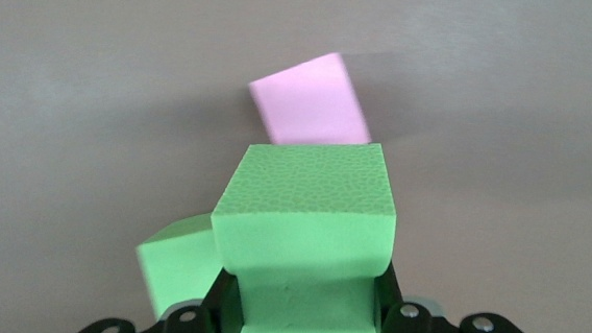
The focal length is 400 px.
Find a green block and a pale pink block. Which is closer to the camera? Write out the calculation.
Green block: pixel (304, 214), depth ~ 13.1 cm
Pale pink block: pixel (306, 103), depth ~ 25.6 cm
Depths: 13.1 < 25.6
Closer to the camera: green block
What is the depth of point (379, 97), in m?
0.313
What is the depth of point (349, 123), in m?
0.255
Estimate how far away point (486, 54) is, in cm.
30.3
